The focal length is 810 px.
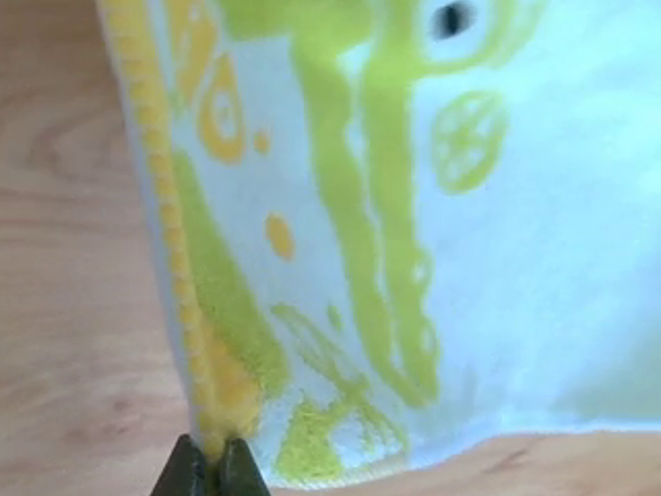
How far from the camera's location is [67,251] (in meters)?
0.230

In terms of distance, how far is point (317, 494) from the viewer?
33.3 centimetres

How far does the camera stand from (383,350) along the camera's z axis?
27.6 centimetres

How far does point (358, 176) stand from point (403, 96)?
0.086 ft

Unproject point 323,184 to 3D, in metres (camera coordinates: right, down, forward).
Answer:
(-0.003, -0.018, 0.246)

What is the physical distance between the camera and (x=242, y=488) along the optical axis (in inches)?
4.37

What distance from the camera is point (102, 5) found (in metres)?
0.190

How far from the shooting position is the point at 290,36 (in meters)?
0.222

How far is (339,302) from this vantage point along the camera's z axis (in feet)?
0.857

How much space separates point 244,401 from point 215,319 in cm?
1.7

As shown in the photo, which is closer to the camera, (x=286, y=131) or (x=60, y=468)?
(x=286, y=131)

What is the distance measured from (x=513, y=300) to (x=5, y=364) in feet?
0.579

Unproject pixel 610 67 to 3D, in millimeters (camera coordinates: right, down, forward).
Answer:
(86, -55, 272)

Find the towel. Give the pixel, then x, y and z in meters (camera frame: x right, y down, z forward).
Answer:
(474, 153), at (0.044, -0.029, 0.268)

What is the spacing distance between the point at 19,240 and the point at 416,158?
0.122m

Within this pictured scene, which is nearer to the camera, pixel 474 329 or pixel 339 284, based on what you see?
pixel 339 284

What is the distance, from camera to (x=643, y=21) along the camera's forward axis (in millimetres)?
267

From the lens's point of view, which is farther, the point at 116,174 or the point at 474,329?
the point at 474,329
